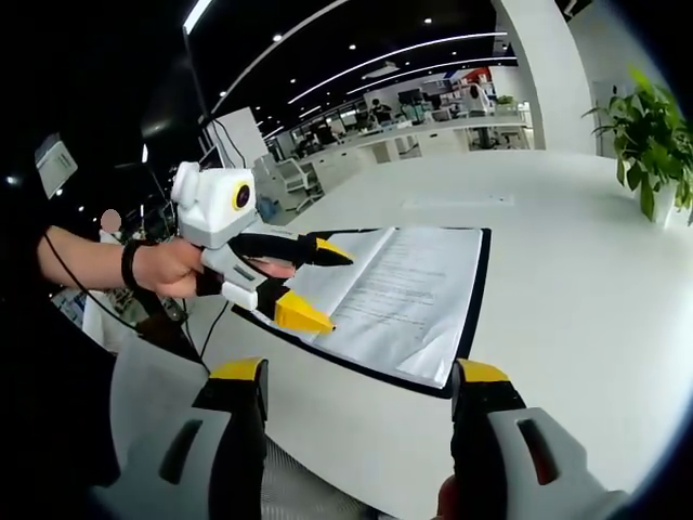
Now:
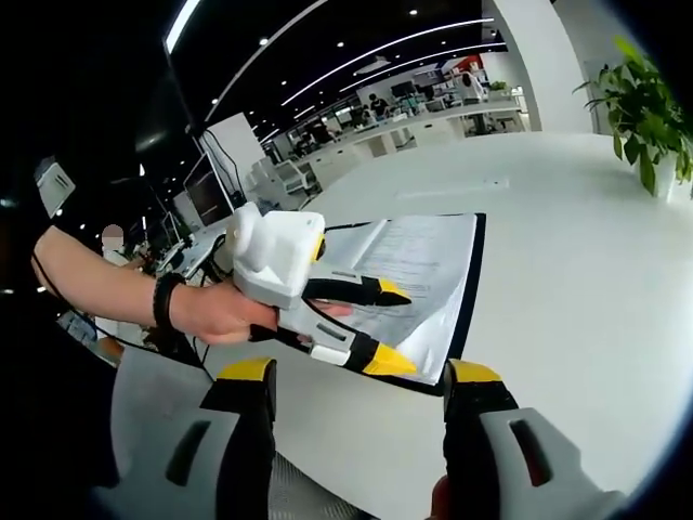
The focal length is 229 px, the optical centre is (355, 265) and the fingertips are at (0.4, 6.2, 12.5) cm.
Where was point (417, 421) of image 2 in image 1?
[423, 421]
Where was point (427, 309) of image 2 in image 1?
[434, 317]
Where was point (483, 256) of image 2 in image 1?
[488, 269]
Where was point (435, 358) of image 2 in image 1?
[442, 363]
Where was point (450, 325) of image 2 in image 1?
[456, 333]
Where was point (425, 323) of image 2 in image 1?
[432, 329]
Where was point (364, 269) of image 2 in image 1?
[373, 274]
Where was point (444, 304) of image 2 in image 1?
[450, 313]
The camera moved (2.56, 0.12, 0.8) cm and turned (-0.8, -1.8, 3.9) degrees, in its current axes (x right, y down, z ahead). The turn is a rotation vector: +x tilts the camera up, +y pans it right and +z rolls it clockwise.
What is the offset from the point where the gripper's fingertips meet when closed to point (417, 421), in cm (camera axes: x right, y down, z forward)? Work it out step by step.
In image 1: (423, 421)
Lens distortion: too large to triangulate
Estimated depth ≈ 16.6 cm
Right of the camera ≈ 5.6 cm
Down from the camera ≈ 14.2 cm
Offset = (right, down, depth) - fingertips = (5.6, 14.2, 16.6) - (0.4, 6.2, 12.5) = (5.2, 8.0, 4.1) cm
Between the fingers? no
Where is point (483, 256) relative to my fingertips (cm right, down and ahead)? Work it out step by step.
In image 1: (488, 269)
Lens distortion: too large to triangulate
Estimated depth ≈ 28.9 cm
Right of the camera ≈ 18.1 cm
Down from the camera ≈ -1.3 cm
Offset = (right, down, depth) - fingertips = (18.1, -1.3, 28.9) - (0.4, 6.2, 12.5) = (17.7, -7.5, 16.4) cm
Between the fingers? no
